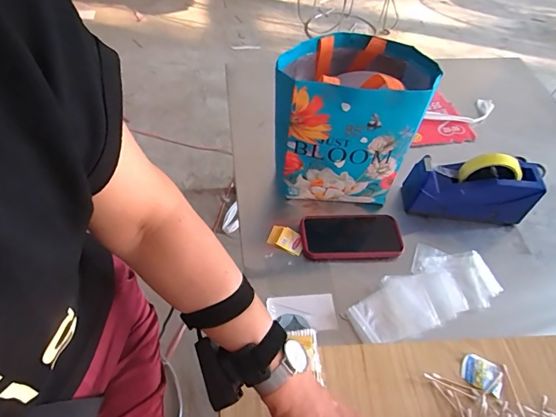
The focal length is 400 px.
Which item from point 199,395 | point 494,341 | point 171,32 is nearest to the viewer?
point 494,341

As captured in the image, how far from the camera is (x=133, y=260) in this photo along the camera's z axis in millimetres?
388

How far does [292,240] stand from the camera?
2.314ft

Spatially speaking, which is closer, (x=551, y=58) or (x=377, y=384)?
(x=377, y=384)

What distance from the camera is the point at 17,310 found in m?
0.210

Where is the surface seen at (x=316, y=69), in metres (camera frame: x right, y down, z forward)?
(0.066, -0.247, 0.725)

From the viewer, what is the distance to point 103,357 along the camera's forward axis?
1.282 feet

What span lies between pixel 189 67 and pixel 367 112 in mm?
1401

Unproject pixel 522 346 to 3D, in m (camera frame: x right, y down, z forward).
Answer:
(0.335, 0.190, 0.588)

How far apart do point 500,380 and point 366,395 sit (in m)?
0.177

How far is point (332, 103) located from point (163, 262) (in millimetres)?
365

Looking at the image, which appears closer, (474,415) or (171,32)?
(474,415)

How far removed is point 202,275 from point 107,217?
0.102 meters

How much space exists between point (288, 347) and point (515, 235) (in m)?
0.579

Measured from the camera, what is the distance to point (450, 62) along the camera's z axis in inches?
44.55

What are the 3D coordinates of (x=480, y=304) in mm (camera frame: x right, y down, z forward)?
(325, 154, 681)

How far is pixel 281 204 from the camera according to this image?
0.796 metres

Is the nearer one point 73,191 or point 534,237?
point 73,191

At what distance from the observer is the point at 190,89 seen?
1694mm

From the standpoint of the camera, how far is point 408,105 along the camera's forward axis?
60.7 cm

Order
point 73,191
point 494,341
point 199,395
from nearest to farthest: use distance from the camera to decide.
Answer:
1. point 73,191
2. point 494,341
3. point 199,395

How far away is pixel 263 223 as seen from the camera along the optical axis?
82.2 centimetres

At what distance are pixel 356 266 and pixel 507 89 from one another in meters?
0.665
